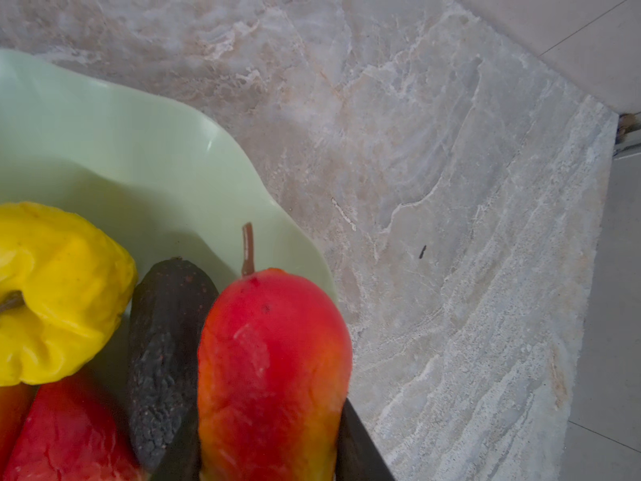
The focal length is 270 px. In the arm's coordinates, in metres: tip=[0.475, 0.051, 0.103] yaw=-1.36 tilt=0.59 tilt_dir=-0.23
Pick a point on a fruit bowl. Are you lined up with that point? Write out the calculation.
Fruit bowl: pixel (27, 131)
Going straight down, the gripper lands at: (284, 406)
Error right in the image ≈ -0.094 m
Error up in the image ≈ 0.096 m
Image right, in the arm's axes = (cos(yaw), sin(yaw)) = (cos(-1.36), sin(-1.36)) = (0.209, -0.978)
Image up, in the arm's axes = (-sin(yaw), cos(yaw)) = (0.978, 0.209)
Move = error right · image right + error up · image up = -0.094 · (0.209, -0.978) + 0.096 · (0.978, 0.209) = (0.074, 0.112) m
Goal = tip + move = (0.475, 0.051) + (0.074, 0.112) = (0.549, 0.163) m
Length of the move = √(0.074² + 0.112²) = 0.134 m
Lined up (within 0.02 m)? 0.134 ≥ 0.02, so no
